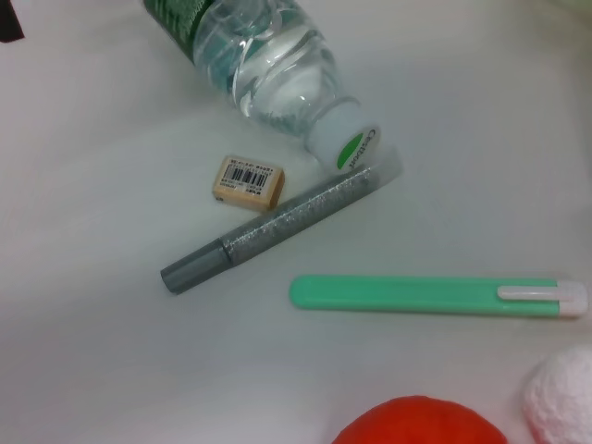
| camera-to-spot at pixel (x=236, y=250) distance | 26.4 centimeters |
| distance from camera to the spot at pixel (x=436, y=104) | 29.7 centimeters |
| the spot at pixel (x=273, y=18) distance from lens | 26.5 centimeters |
